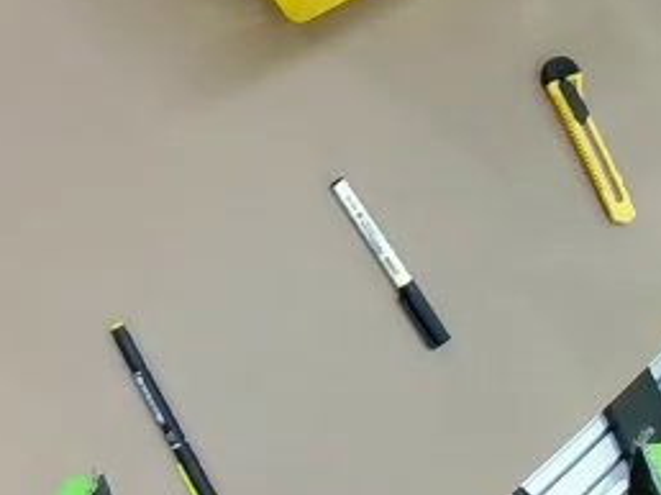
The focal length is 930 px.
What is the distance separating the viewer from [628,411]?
83.8cm

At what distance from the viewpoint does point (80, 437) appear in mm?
560

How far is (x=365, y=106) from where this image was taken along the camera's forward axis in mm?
677

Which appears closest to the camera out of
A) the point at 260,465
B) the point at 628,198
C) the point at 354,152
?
the point at 260,465

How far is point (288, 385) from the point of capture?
609 millimetres

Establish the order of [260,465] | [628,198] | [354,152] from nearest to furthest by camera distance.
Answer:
1. [260,465]
2. [354,152]
3. [628,198]

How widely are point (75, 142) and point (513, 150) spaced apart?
0.330 m

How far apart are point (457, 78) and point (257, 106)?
164 mm

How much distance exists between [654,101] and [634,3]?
0.095 meters

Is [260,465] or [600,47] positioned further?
[600,47]

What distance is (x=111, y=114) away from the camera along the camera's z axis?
61.7 centimetres

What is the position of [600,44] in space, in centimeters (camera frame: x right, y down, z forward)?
(23.3, -17.2, 76.2)

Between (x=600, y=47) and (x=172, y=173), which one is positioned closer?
(x=172, y=173)

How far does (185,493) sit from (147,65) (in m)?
0.293

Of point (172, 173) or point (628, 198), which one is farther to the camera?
point (628, 198)

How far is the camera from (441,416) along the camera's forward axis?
636 millimetres

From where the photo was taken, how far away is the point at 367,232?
64.9cm

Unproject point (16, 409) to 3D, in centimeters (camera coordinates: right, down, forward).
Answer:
(-19.5, 10.2, 55.2)

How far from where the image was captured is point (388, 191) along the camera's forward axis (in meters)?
0.666

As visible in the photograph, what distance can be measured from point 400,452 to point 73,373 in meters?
0.225

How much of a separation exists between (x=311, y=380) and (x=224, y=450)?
0.245 ft

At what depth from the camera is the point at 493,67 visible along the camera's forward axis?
28.36 inches

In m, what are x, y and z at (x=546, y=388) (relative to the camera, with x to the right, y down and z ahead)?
(0.159, 0.104, 0.667)
